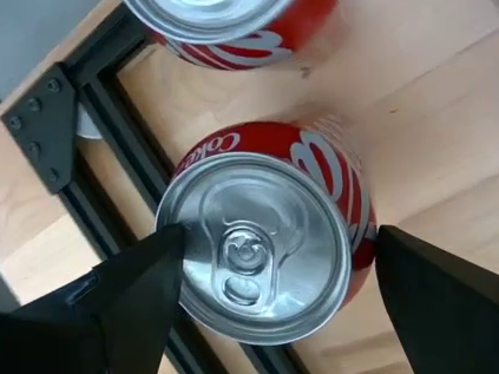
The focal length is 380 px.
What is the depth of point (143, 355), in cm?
7.9
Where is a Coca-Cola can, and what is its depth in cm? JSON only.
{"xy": [267, 198], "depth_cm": 10.4}
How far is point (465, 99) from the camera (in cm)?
18.7
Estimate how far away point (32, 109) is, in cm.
23.6
